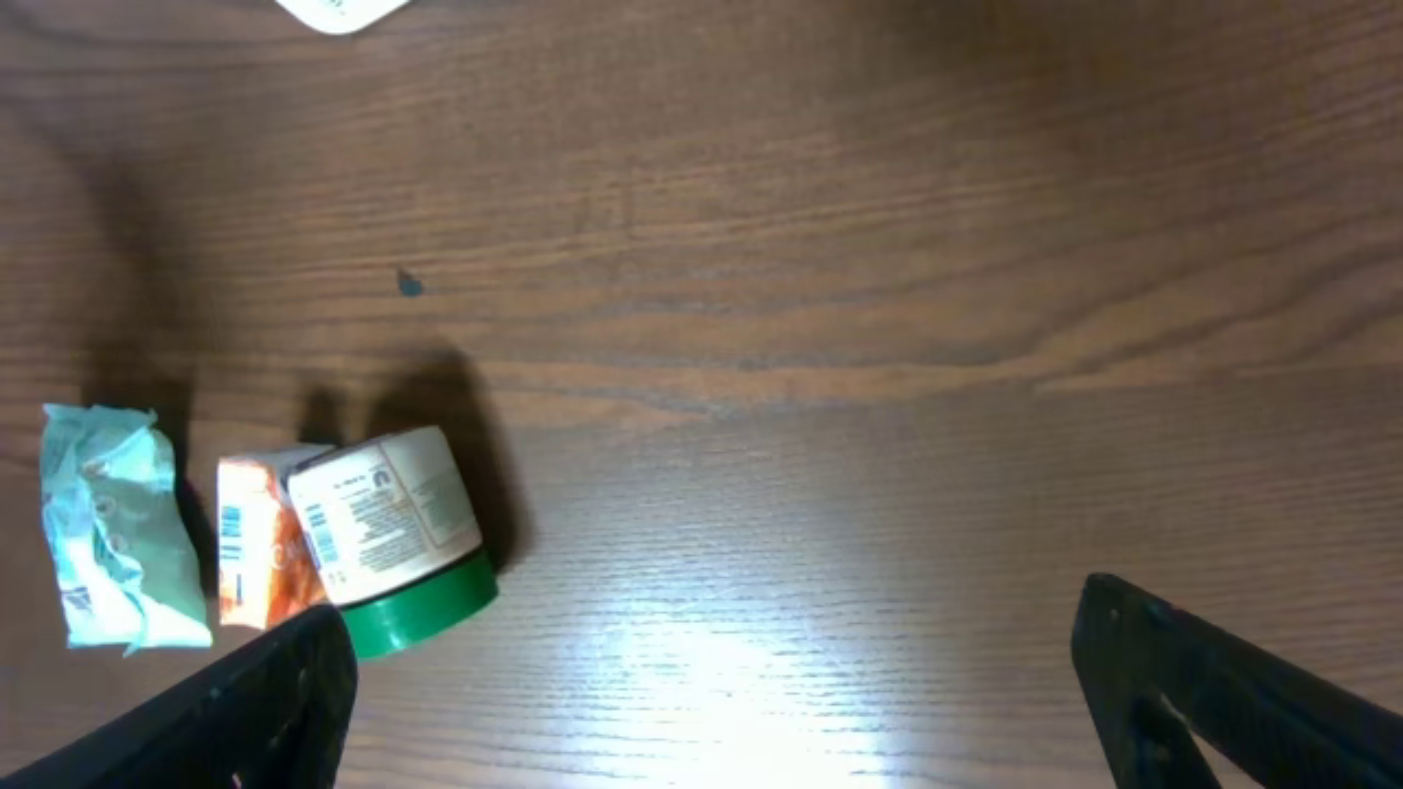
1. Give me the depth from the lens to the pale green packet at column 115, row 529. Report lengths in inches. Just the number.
13.4
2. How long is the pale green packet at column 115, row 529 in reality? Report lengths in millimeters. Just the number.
123
